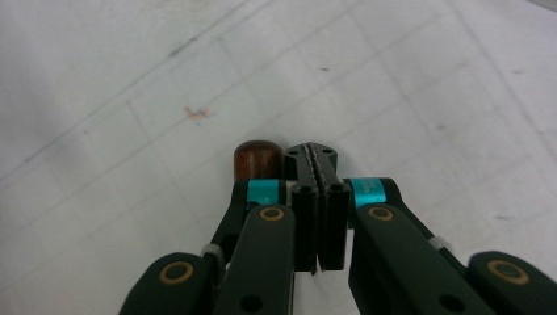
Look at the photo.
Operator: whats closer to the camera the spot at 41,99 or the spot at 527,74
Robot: The spot at 527,74
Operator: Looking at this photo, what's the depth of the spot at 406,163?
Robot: About 10.4 cm
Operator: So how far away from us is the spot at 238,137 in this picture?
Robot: About 11.3 cm
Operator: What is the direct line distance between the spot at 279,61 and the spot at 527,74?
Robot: About 8.7 cm
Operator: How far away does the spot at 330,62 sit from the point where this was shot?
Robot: About 10.7 cm
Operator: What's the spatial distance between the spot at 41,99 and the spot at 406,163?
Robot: About 15.6 cm
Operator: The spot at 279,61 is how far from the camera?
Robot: About 11.0 cm
